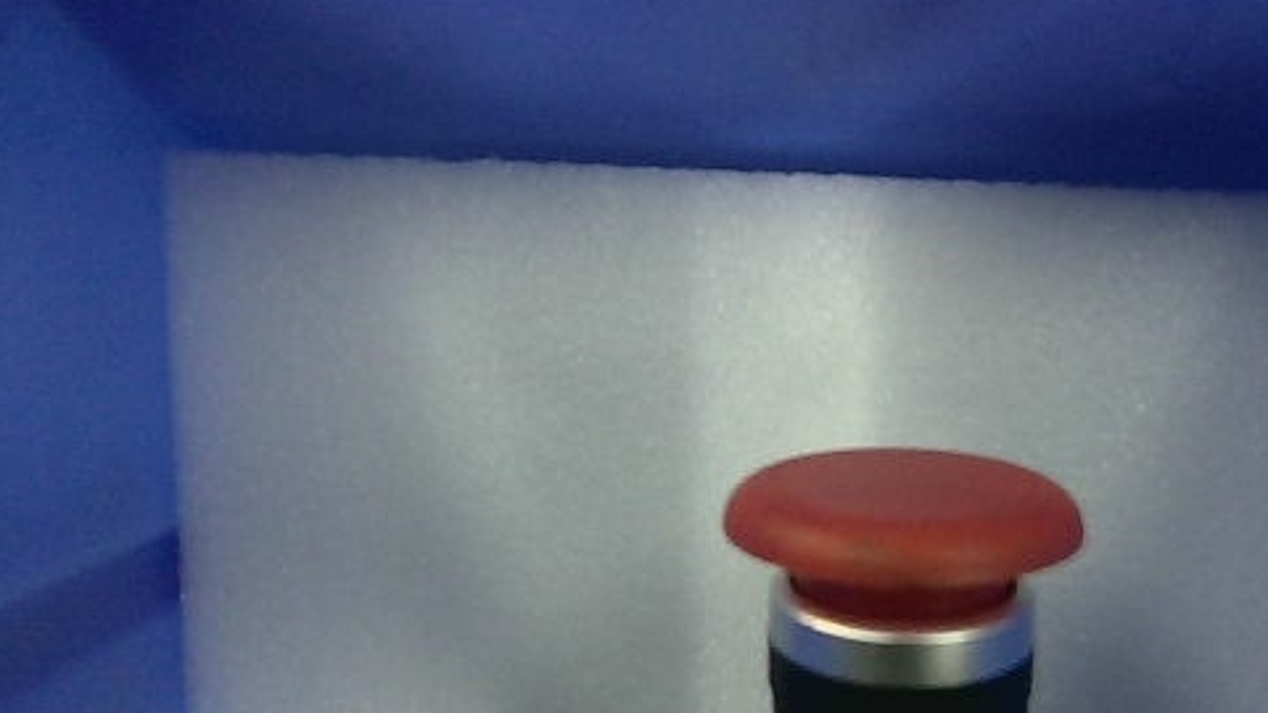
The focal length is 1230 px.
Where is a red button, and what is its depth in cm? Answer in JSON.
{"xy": [886, 537], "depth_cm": 12.7}
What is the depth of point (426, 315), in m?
0.174
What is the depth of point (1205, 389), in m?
0.174
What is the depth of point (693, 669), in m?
0.180
